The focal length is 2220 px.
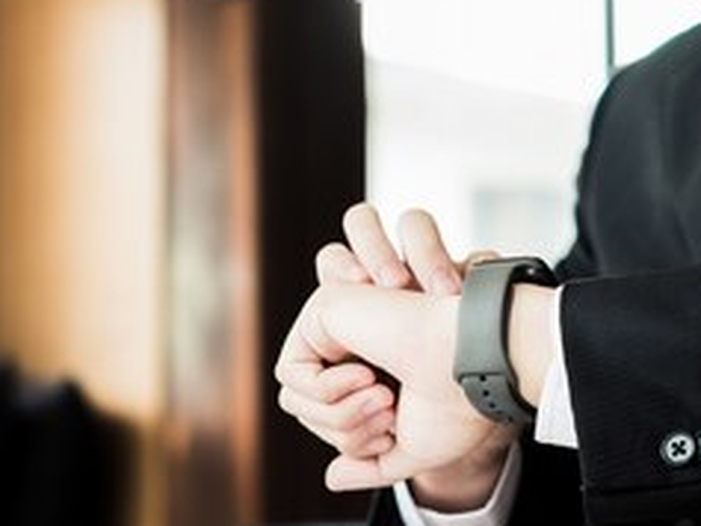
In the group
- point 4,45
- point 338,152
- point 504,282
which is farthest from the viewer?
point 4,45

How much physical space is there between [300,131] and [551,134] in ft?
8.44

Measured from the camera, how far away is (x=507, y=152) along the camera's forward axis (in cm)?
621

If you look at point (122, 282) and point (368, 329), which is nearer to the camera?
point (368, 329)

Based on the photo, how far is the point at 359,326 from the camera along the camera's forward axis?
4.30ft

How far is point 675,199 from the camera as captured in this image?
1.71m

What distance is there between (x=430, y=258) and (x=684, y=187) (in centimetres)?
41

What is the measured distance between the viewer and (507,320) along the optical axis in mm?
1233

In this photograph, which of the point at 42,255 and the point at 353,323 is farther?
the point at 42,255

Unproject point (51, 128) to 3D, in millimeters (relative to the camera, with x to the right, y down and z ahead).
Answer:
(-586, -264, 4327)

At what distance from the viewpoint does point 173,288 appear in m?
3.90

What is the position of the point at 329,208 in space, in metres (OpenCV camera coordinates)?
(-0.03, -0.09, 3.73)

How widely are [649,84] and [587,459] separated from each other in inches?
27.1

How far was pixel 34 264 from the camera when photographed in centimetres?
437

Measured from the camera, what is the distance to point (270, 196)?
12.1ft

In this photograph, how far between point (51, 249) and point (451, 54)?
192 cm

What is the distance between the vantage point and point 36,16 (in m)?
4.38

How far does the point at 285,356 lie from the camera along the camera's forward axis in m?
1.39

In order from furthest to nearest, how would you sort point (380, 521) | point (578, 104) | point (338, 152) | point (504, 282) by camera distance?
point (578, 104), point (338, 152), point (380, 521), point (504, 282)

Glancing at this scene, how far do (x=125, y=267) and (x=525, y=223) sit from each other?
243 cm

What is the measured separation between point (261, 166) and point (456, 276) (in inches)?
92.8

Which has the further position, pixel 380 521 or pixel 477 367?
pixel 380 521

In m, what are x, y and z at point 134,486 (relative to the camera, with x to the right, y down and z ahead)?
(-0.39, 0.41, 4.05)
